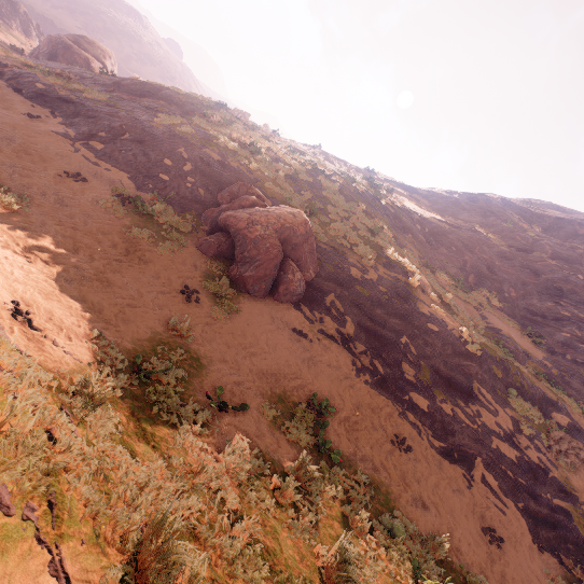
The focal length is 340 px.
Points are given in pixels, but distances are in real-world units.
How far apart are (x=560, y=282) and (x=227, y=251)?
24.0m

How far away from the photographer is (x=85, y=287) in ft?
22.4

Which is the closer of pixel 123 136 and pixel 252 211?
pixel 252 211

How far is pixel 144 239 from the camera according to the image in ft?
33.8

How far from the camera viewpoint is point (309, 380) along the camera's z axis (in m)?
9.07

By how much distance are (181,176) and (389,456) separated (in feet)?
40.9

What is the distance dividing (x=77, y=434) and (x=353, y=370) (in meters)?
8.24

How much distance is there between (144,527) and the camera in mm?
3271

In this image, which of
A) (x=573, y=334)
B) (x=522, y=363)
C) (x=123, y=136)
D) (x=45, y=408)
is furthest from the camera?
(x=573, y=334)

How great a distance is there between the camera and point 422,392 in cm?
1119

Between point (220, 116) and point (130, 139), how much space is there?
921 cm

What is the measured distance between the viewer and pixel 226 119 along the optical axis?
22.5 meters

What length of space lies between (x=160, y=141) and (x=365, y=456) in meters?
14.8

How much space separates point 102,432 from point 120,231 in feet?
25.3

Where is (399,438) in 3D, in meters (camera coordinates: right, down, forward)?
(2.90, 3.96, 9.40)

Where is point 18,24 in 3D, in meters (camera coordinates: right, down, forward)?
(-35.15, -34.41, 43.73)

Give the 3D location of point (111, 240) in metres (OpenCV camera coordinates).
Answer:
(-4.93, -1.39, 9.28)

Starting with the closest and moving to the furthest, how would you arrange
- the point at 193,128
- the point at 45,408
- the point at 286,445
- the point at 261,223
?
the point at 45,408 < the point at 286,445 < the point at 261,223 < the point at 193,128

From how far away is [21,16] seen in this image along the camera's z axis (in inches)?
1737

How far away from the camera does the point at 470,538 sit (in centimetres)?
782

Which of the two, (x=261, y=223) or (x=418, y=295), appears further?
(x=418, y=295)

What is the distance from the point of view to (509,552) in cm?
818
